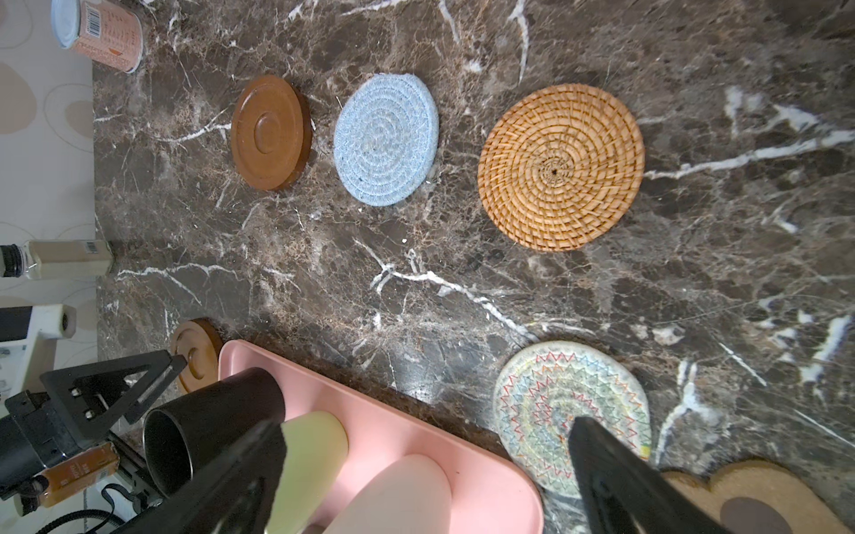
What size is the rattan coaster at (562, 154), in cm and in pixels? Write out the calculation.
Physical size ≈ 10.5 cm
Opposite edges: (507, 112), (616, 221)
Size in the image = sqrt((616 - 507)^2 + (221 - 112)^2) = 154 px
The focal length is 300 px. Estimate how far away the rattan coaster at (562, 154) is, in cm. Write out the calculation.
Depth = focal length * physical size / size in the image = 300 * 10.5 / 154 = 20.5 cm
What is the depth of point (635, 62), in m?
0.19
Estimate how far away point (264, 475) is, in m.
0.09
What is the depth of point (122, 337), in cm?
49.7
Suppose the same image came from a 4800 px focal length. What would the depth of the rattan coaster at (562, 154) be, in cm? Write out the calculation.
Depth = focal length * physical size / size in the image = 4800 * 10.5 / 154 = 327.3 cm
